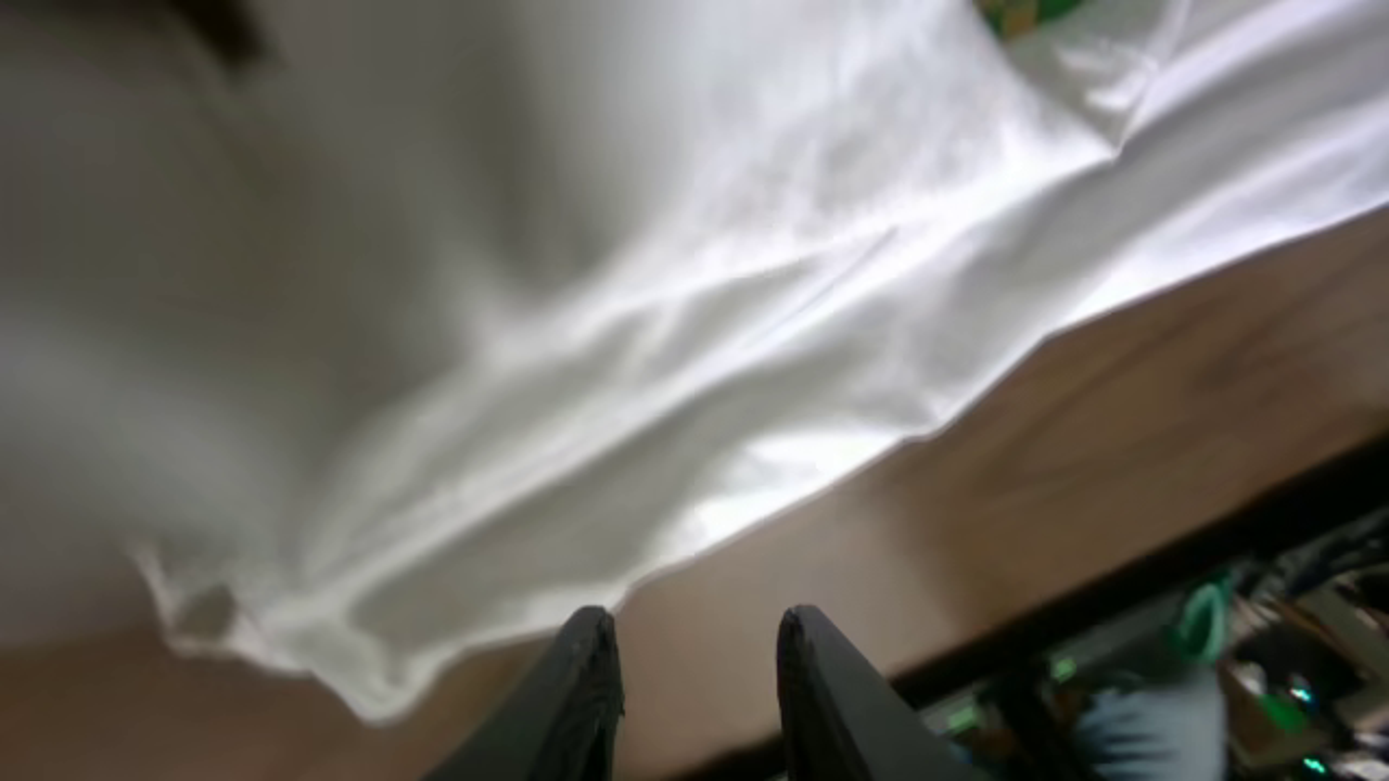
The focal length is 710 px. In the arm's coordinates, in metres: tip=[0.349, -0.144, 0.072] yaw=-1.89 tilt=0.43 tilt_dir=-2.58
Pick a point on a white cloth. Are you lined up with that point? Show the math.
White cloth: pixel (489, 293)
Spot straight below the gripper: (572, 312)
Offset right in the image: about -0.015 m
Offset up in the image: about 0.009 m
Image right, in the arm's axes = (cos(yaw), sin(yaw)) = (cos(-1.89), sin(-1.89)) = (-0.314, -0.949)
Image up, in the arm's axes = (-sin(yaw), cos(yaw)) = (0.949, -0.314)
Move = offset right * image right + offset up * image up = -0.015 * (-0.314, -0.949) + 0.009 * (0.949, -0.314) = (0.013, 0.011) m
Target = tip + move = (0.349, -0.144) + (0.013, 0.011) = (0.362, -0.133) m
Length of the move = sqrt(0.013^2 + 0.011^2) = 0.017 m
Lined up (within 0.02 m)? 0.017 < 0.02, so yes
